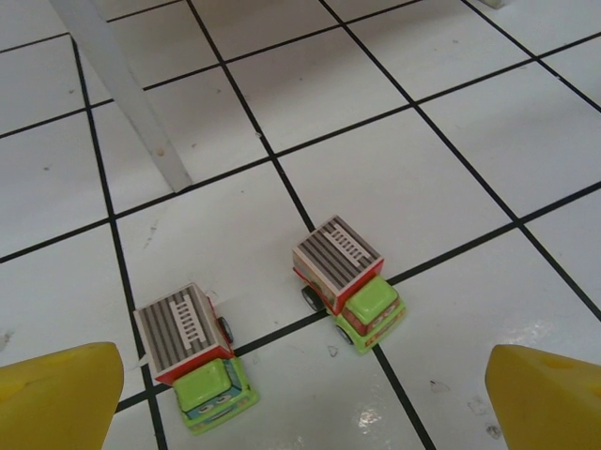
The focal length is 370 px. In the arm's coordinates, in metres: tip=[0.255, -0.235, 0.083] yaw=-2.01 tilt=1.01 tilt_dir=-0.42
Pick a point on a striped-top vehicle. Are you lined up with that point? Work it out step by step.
Striped-top vehicle: at (339, 266)
Spot straight below the gripper: (308, 398)
Offset right in the image ~ 0.014 m
Offset up in the image ~ 0.045 m
Image right, in the arm's axes = (cos(yaw), sin(yaw)) = (cos(-2.01), sin(-2.01)) = (-0.425, -0.905)
Image up, in the arm's axes = (-sin(yaw), cos(yaw)) = (0.905, -0.425)
Move = offset right * image right + offset up * image up = 0.014 * (-0.425, -0.905) + 0.045 * (0.905, -0.425) = (0.035, -0.032) m
Target = tip + move = (0.255, -0.235) + (0.035, -0.032) = (0.290, -0.267) m
Length of the move = sqrt(0.035**2 + (-0.032)**2) = 0.047 m
Lined up (within 0.02 m)? 0.047 >= 0.02, so no
